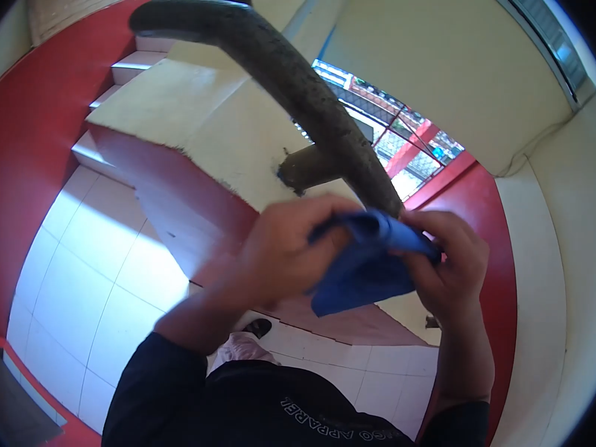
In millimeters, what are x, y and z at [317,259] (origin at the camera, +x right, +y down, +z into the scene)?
(15, 28, 176)

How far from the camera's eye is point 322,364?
1561 millimetres

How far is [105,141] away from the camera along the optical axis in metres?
0.219

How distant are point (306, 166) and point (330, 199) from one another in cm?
13.5

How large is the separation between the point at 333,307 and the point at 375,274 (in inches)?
3.99

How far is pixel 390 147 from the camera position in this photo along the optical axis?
5285 mm

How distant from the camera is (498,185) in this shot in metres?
2.001

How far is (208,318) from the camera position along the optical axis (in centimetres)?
22.7

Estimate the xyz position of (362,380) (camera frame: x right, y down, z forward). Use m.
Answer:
(0.624, 1.448, 1.698)

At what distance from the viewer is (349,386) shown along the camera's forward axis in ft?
5.239

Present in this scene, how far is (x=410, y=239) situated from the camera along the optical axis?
155mm

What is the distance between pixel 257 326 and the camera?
1263 mm

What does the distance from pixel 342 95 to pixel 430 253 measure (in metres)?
3.405

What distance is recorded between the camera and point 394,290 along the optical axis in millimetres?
226

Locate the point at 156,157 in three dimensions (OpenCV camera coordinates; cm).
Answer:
(-17.2, -8.2, 23.4)
